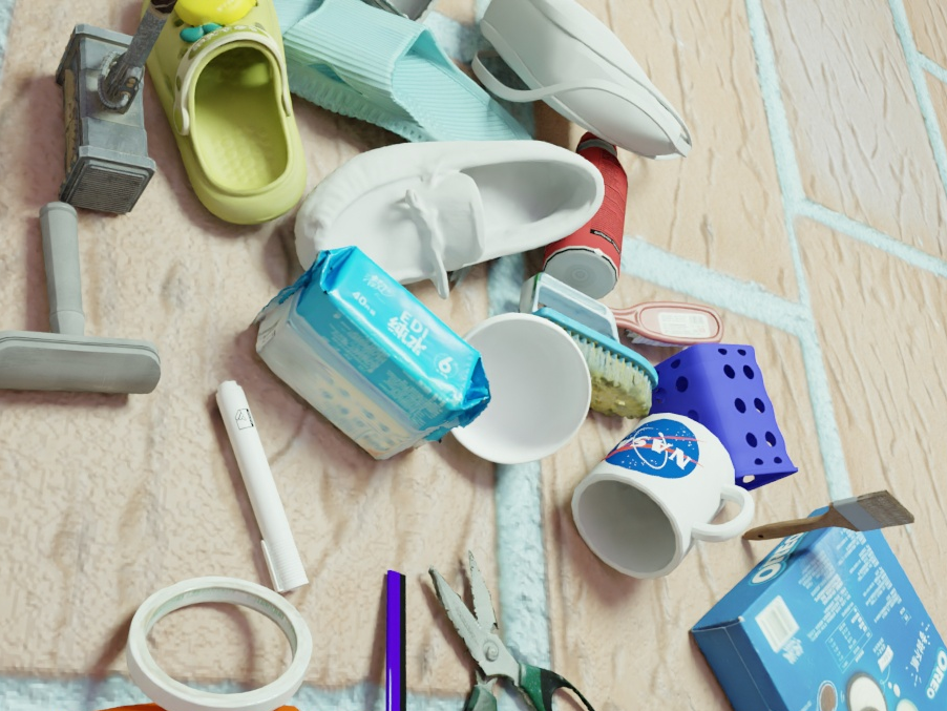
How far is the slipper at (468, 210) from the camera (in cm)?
69.3
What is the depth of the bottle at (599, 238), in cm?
82.1
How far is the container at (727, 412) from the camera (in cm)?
80.1
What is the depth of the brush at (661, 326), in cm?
83.0
